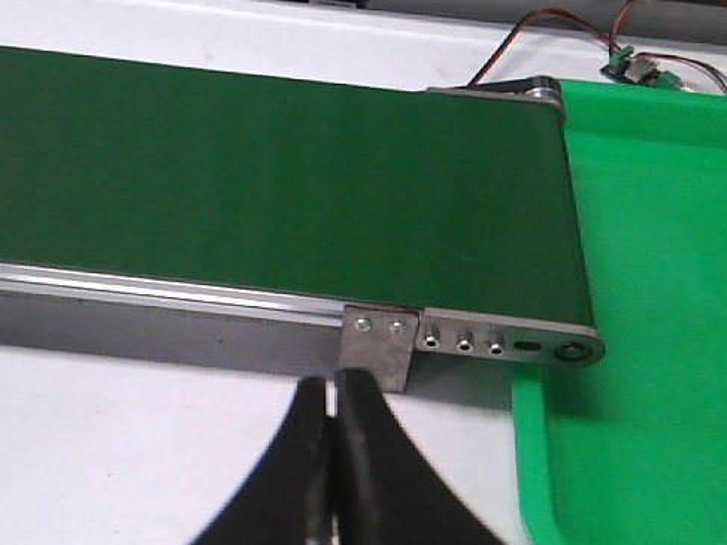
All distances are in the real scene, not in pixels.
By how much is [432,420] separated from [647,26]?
0.382 m

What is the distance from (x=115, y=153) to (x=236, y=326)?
0.108 meters

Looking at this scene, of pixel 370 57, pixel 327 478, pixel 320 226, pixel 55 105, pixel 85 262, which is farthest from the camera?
pixel 370 57

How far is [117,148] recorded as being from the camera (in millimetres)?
358

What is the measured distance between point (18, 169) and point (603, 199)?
0.334 meters

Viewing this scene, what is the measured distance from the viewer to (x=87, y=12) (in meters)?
0.533

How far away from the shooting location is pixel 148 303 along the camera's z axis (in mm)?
322

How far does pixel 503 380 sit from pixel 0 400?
0.244 m

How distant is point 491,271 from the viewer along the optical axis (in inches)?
13.10

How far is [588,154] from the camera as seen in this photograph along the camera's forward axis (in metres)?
0.484

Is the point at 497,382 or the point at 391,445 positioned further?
the point at 497,382

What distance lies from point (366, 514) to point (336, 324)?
0.820ft

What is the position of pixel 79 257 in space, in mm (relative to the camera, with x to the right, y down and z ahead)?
(-124, -6, 317)

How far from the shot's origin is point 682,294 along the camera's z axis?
418 millimetres

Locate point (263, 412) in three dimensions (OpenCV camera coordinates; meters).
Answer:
(-0.048, 0.068, 0.358)

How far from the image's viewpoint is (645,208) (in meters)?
0.458

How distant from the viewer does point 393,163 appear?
0.370 meters

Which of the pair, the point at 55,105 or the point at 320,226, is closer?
the point at 320,226

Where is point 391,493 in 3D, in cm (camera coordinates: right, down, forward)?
(0.3, 2.3, 8.0)

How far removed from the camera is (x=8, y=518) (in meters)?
0.315

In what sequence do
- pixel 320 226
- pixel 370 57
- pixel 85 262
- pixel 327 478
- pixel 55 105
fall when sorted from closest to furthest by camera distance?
pixel 327 478
pixel 85 262
pixel 320 226
pixel 55 105
pixel 370 57

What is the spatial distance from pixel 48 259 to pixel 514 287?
20.4 centimetres
